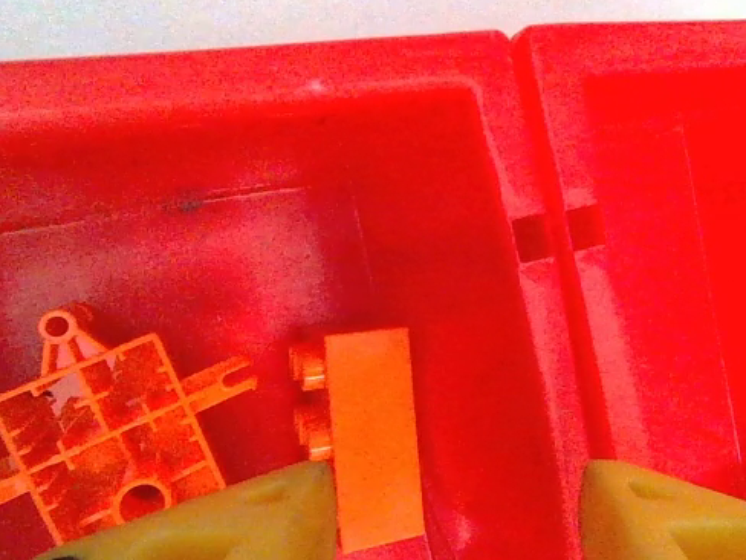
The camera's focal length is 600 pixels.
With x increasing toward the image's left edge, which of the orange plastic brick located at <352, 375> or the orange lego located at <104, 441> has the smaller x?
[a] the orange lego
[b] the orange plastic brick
b
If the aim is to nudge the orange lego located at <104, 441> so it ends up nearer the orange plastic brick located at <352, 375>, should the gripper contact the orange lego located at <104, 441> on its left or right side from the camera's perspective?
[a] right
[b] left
b
